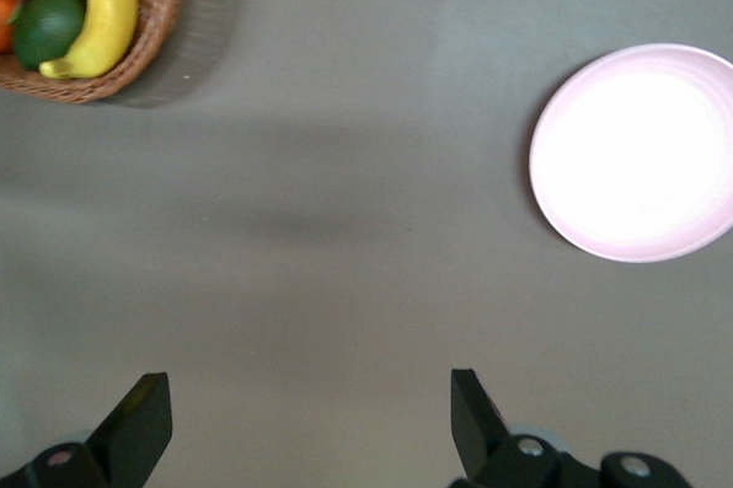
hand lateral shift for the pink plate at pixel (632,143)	Right by 28.2 cm.
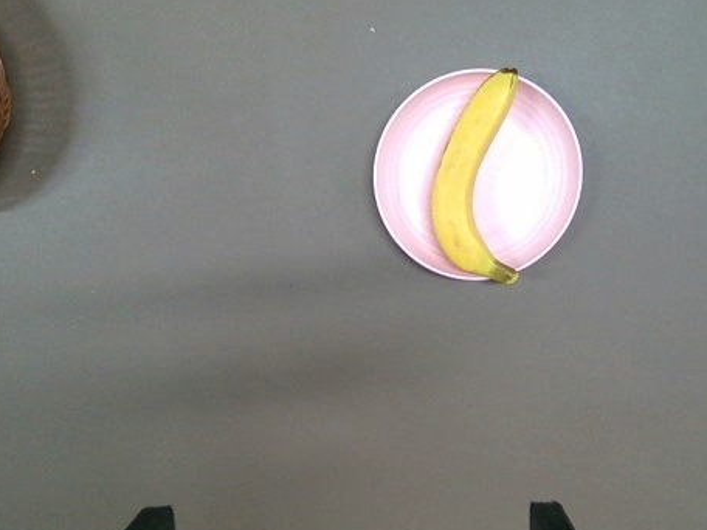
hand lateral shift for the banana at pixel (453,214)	Right by 7.1 cm.
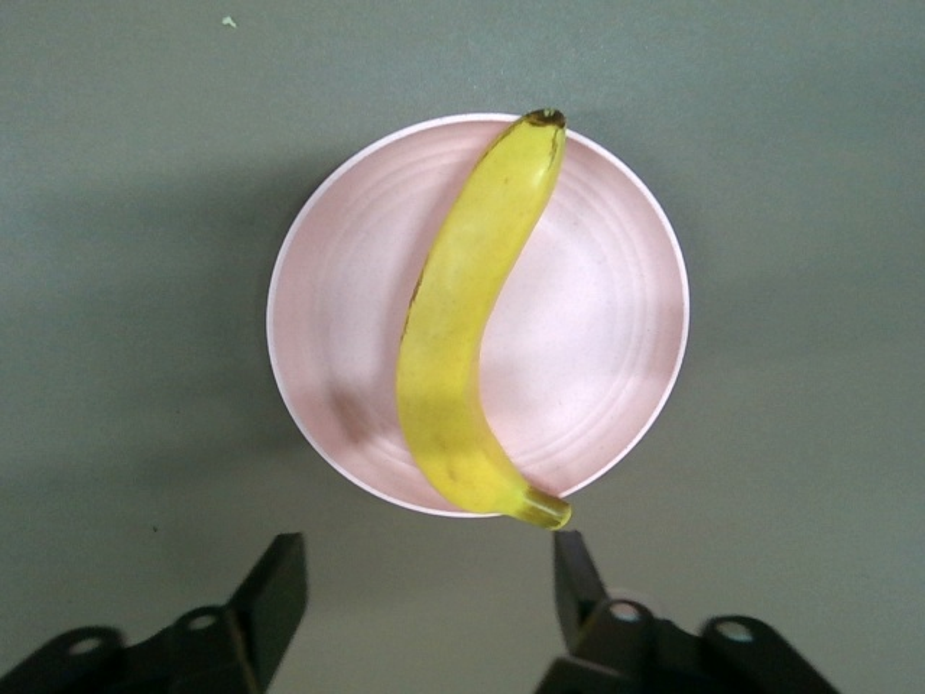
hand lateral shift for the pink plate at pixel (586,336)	Right by 7.1 cm.
